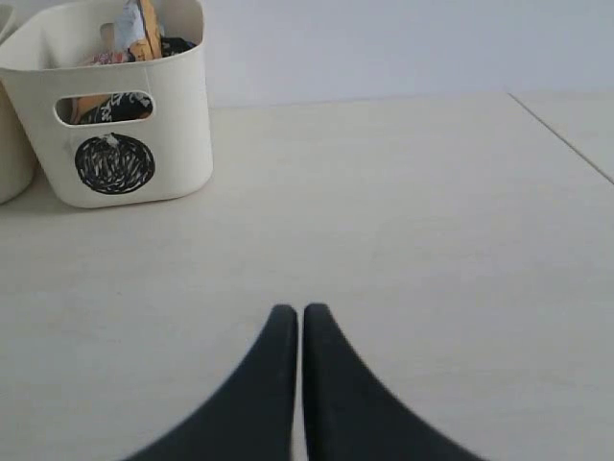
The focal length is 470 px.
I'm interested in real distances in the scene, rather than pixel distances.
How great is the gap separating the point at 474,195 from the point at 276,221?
0.200m

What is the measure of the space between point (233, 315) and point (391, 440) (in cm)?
30.0

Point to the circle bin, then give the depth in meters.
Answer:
(180,106), 0.424 meters

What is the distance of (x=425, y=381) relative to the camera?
0.991ft

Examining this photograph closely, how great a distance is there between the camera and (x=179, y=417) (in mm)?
288

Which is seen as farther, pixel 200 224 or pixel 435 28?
pixel 435 28

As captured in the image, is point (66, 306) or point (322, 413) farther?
point (66, 306)

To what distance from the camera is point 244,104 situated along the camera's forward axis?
66.8 cm

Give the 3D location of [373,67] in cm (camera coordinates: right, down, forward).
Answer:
(9.3, -19.5, 65.1)

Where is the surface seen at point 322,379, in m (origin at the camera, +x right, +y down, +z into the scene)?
(0.003, 0.029, 0.081)

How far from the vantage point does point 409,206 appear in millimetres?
462

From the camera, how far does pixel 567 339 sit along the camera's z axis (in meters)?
0.327

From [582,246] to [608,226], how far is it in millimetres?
45

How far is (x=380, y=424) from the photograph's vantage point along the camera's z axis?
6.8 cm

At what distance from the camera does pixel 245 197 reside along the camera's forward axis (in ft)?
1.584

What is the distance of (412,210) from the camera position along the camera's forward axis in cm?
45.6

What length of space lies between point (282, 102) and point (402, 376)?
0.457 meters
